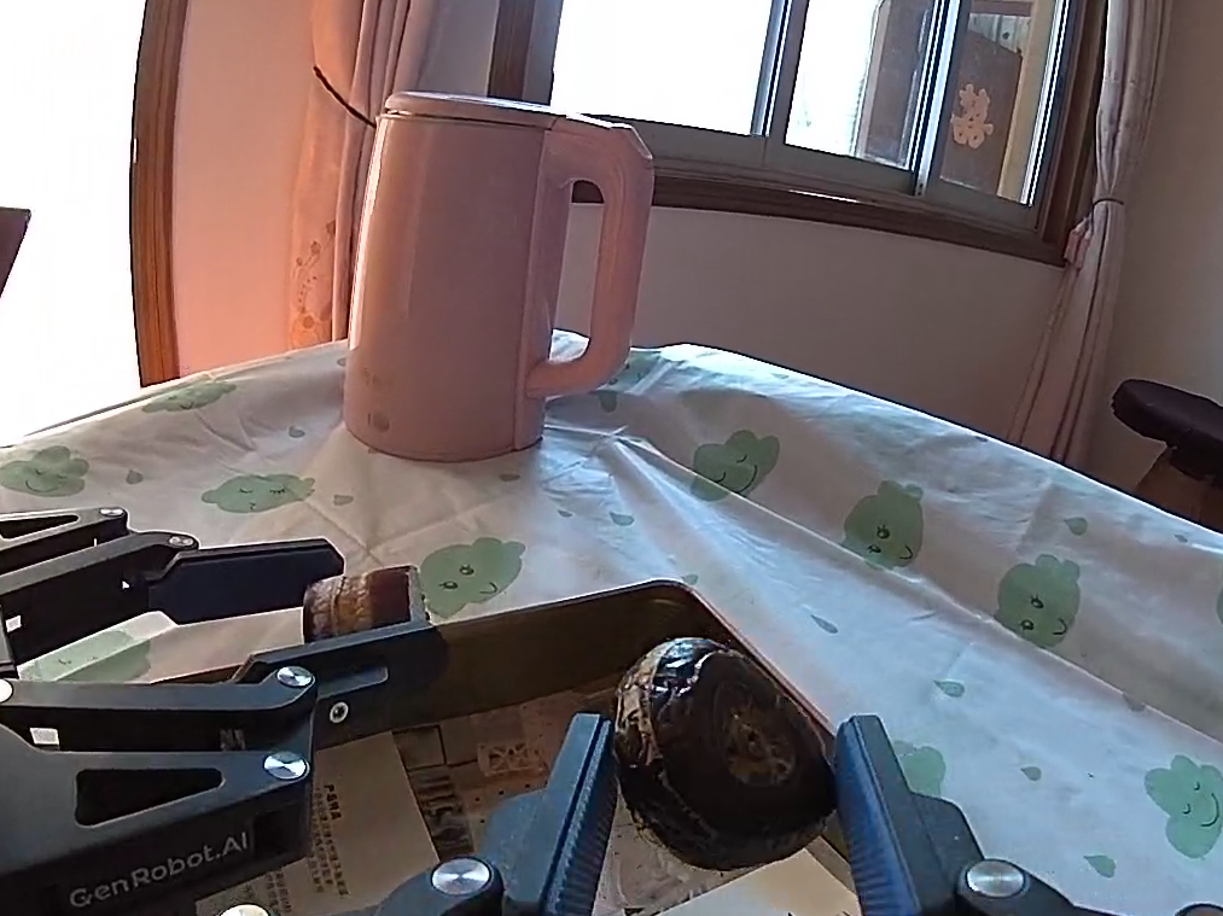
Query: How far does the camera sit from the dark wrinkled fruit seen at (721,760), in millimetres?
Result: The dark wrinkled fruit seen at (721,760) sits about 109 millimetres away.
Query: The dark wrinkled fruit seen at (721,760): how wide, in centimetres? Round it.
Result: Probably around 4 centimetres.
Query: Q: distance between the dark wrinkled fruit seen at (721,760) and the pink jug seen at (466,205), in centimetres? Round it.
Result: Roughly 36 centimetres.
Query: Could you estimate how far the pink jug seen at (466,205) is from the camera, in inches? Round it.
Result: Close to 14 inches.
